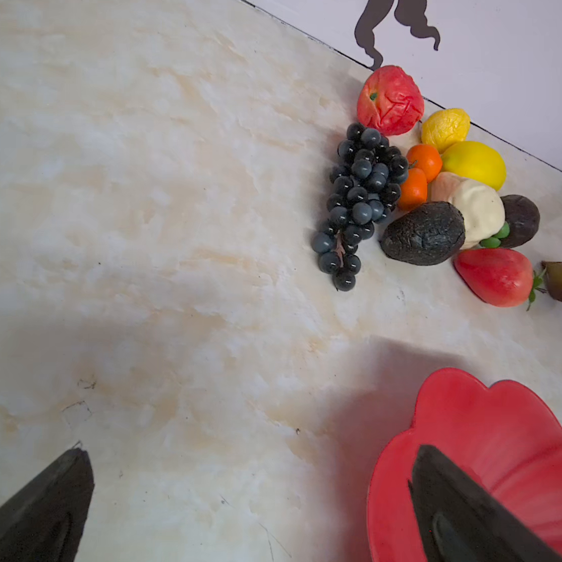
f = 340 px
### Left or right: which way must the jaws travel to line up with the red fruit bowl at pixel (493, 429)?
right

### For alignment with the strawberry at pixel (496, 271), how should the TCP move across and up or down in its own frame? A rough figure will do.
right: 26 centimeters and down: 7 centimeters

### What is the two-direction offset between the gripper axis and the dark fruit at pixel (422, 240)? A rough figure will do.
right: 17 centimeters and down: 3 centimeters

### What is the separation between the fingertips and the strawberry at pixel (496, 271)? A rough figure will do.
37 centimeters

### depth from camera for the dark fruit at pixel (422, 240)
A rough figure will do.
32 centimeters

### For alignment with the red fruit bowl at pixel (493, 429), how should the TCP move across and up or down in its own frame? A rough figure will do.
right: 20 centimeters and down: 14 centimeters

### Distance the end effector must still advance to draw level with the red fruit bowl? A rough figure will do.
13 centimeters

